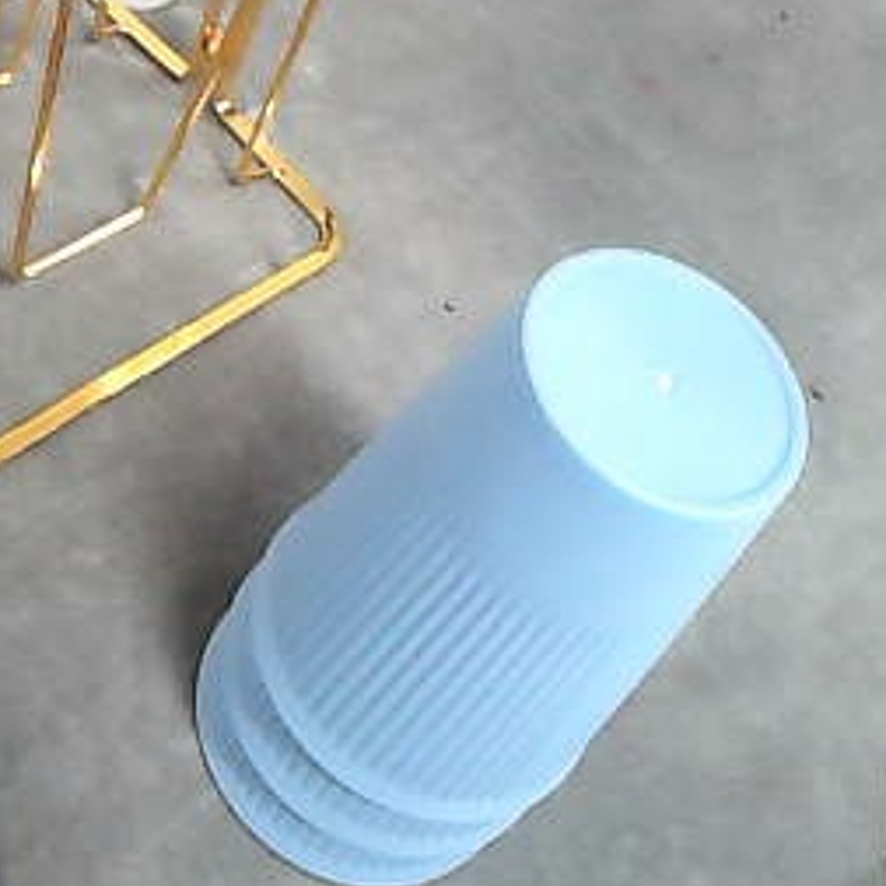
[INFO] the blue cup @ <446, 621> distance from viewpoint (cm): 29.2
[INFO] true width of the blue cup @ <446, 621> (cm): 7.0
